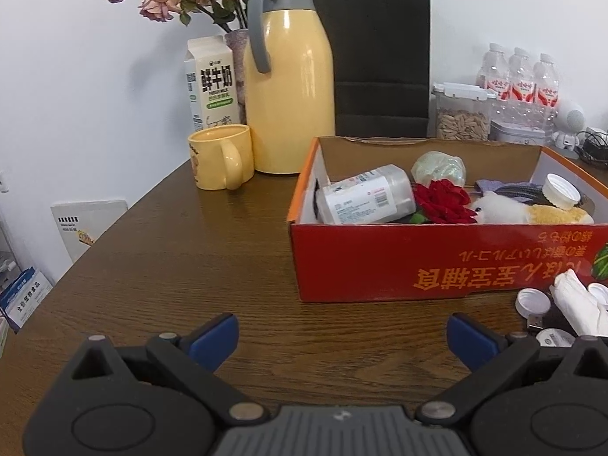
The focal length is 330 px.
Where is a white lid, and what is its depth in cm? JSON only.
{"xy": [560, 192], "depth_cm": 25.3}
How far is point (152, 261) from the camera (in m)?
0.298
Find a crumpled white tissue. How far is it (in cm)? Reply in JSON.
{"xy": [583, 306], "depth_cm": 17.5}
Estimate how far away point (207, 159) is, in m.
0.416
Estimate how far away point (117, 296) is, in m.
0.249
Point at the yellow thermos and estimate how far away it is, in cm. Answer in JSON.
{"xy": [293, 90], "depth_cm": 41.9}
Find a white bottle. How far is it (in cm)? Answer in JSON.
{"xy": [368, 201], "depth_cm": 27.8}
